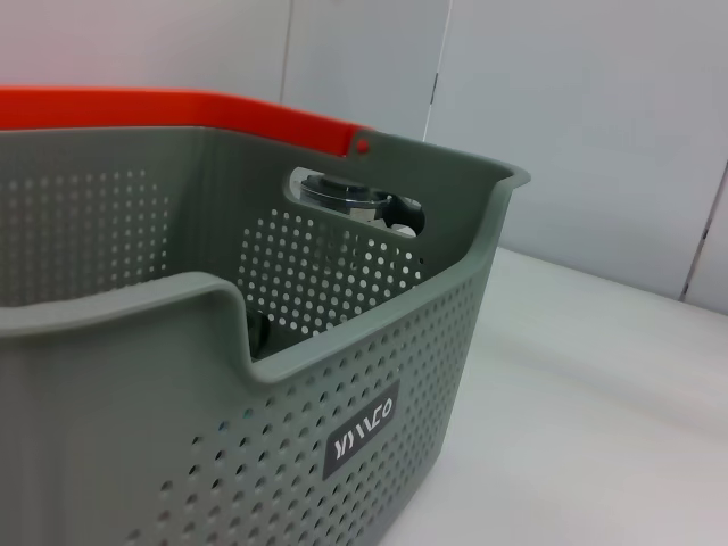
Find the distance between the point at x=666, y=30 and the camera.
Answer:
80.8 cm
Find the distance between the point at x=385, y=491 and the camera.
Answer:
33.6 cm
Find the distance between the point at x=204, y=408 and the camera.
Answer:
19.1 cm
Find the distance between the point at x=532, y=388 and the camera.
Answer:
57.2 cm
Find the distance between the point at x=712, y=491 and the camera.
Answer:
47.5 cm
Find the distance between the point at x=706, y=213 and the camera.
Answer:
82.8 cm
